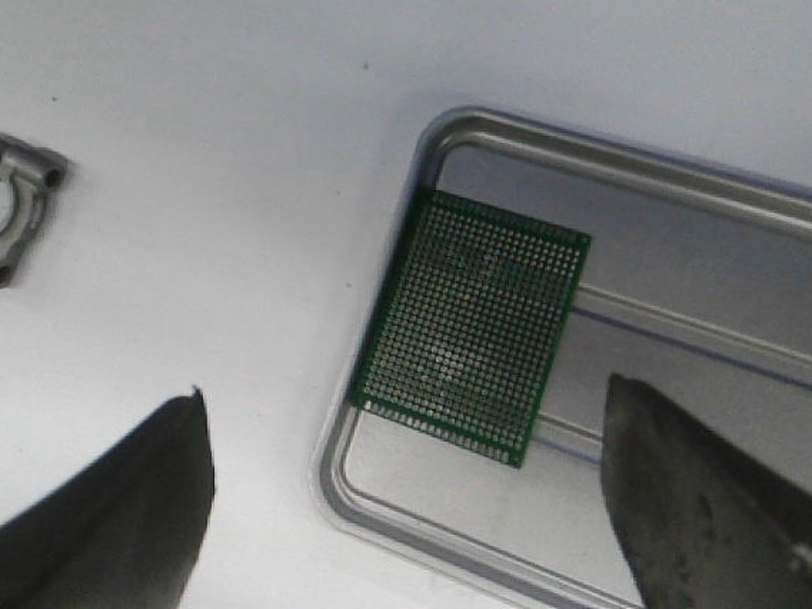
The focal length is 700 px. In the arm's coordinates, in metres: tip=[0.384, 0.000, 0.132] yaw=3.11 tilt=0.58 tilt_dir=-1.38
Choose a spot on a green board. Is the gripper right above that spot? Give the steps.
Green board: pixel (475, 300)
Spot straight below the gripper: (462, 416)
Error right in the image ≈ 0.006 m
Error up in the image ≈ 0.038 m
Image right, in the arm's axes = (cos(yaw), sin(yaw)) = (cos(3.11), sin(3.11)) = (-1.000, 0.032)
Image up, in the arm's axes = (-sin(yaw), cos(yaw)) = (-0.032, -1.000)
Move = error right · image right + error up · image up = 0.006 · (-1.000, 0.032) + 0.038 · (-0.032, -1.000) = (-0.007, -0.038) m
Goal = tip + move = (0.384, 0.000) + (-0.007, -0.038) = (0.377, -0.038) m
Length of the move = √((-0.007)² + (-0.038)²) = 0.039 m
Lined up (within 0.02 m)? 0.039 ≥ 0.02, so no
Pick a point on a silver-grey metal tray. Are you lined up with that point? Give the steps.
Silver-grey metal tray: pixel (716, 295)
Spot straight below the gripper: (462, 416)
Error right in the image ≈ 0.084 m
Error up in the image ≈ 0.038 m
Image right, in the arm's axes = (cos(yaw), sin(yaw)) = (cos(3.11), sin(3.11)) = (-1.000, 0.032)
Image up, in the arm's axes = (-sin(yaw), cos(yaw)) = (-0.032, -1.000)
Move = error right · image right + error up · image up = 0.084 · (-1.000, 0.032) + 0.038 · (-0.032, -1.000) = (-0.085, -0.035) m
Goal = tip + move = (0.384, 0.000) + (-0.085, -0.035) = (0.299, -0.035) m
Length of the move = √((-0.085)² + (-0.035)²) = 0.092 m
Lined up (within 0.02 m)? 0.092 ≥ 0.02, so no
